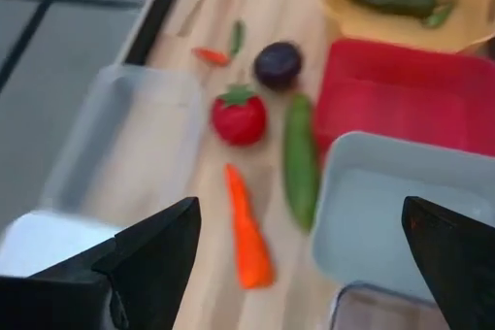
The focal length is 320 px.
Operator: How do I reposition the tool tip sideways and up or down so it's aimed at the orange carrot at 255,268 (centimetres)? A rough figure will do.
Robot: left 3, then down 15
Operator: How far must I translate sideways so my jaws align with the strawberry-like red fruit (centimetres)? A rough figure will do.
Robot: left 5
Operator: Does the hand's line of travel pass the green cucumber at 301,170 at a distance of 4cm or less? True or false?
Robot: false
Operator: how far is the white bin at 382,169 off the gripper centerline, left or right (centimetres)? A rough figure will do.
Robot: right 11
Operator: Along the gripper's pointing direction, how far is the fingertip plane from the strawberry-like red fruit (centimetres)? A rough figure will do. Digits only.
Robot: 24
Operator: State the lateral offset of the yellow bin at 476,22 with respect to the gripper tips. Use centimetres. A rough figure will do.
Robot: right 25
